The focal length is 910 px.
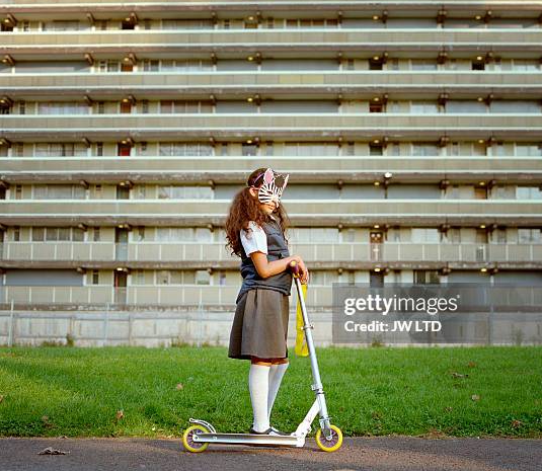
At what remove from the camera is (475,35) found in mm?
56911

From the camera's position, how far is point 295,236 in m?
54.9

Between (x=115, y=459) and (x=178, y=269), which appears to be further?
(x=178, y=269)

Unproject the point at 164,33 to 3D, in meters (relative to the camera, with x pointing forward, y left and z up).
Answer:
(57.56, 6.72, 12.74)

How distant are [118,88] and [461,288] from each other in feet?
81.7

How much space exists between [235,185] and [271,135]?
379 cm

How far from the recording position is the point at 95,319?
36.8m

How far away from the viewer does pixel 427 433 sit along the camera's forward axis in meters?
9.26

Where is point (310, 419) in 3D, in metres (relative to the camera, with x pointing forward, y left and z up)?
(7.62, -0.33, -1.53)

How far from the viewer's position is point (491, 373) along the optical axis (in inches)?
573

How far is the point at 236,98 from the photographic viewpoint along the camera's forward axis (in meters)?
57.3

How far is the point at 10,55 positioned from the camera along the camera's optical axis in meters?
58.7

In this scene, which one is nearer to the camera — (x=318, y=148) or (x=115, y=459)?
(x=115, y=459)

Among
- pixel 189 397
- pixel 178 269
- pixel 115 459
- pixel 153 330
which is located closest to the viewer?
pixel 115 459

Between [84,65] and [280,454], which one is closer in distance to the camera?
[280,454]

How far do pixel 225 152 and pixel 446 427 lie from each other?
48.3m

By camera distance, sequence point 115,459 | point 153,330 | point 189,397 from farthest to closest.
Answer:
point 153,330 → point 189,397 → point 115,459

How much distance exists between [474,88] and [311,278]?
15.4 meters

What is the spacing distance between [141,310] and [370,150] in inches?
727

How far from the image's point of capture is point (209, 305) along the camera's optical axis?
52.4m

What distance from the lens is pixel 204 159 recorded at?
5503cm

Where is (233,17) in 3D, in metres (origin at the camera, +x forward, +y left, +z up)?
(59.32, 2.44, 14.19)

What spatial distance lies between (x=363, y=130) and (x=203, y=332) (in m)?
22.7
